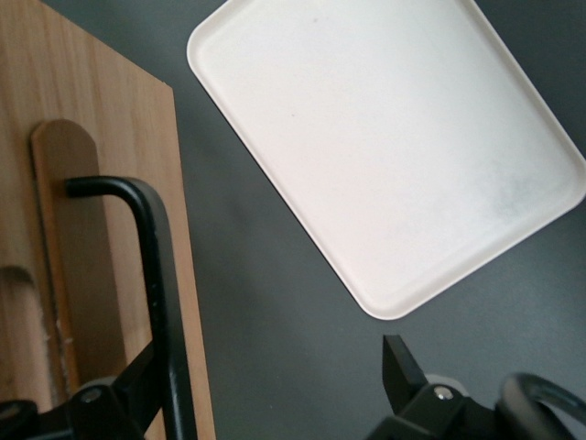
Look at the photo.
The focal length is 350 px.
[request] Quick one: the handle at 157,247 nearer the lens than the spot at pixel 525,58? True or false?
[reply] true
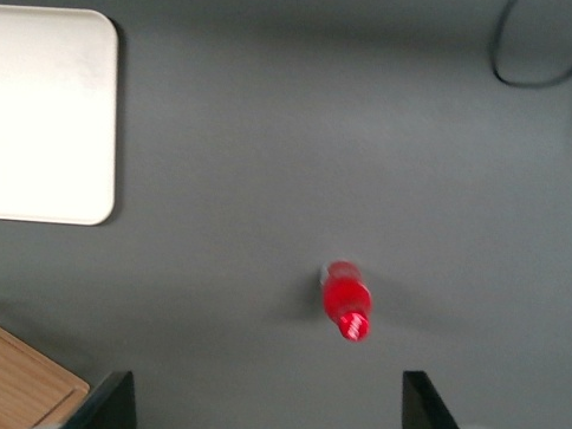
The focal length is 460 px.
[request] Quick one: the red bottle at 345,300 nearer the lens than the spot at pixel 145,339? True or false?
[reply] true
